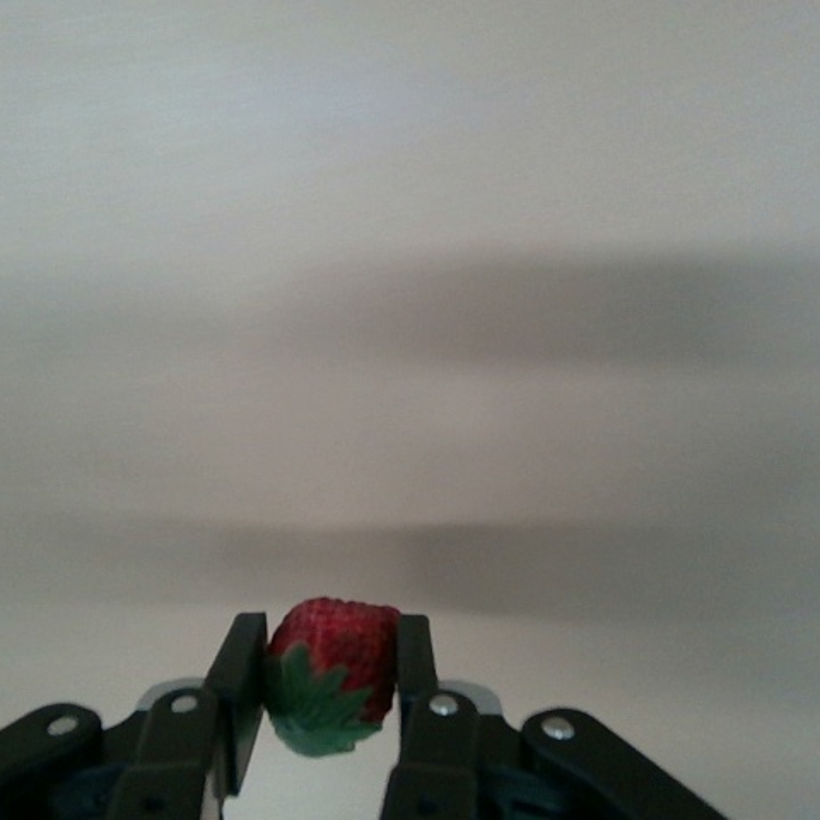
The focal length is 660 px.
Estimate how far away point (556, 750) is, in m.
0.103
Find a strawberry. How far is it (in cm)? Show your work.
Position in the image: (330, 665)
Edge pixels: (326, 753), (334, 598)
Span in pixels = sqrt((334 - 326)^2 + (753 - 598)^2) = 155 px
Physical span: about 3.1 cm
Distance from the camera = focal length * physical span / span in pixels = 660 * 3.1 / 155 = 13.2 cm
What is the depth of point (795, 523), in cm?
20.1
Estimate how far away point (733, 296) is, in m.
0.181
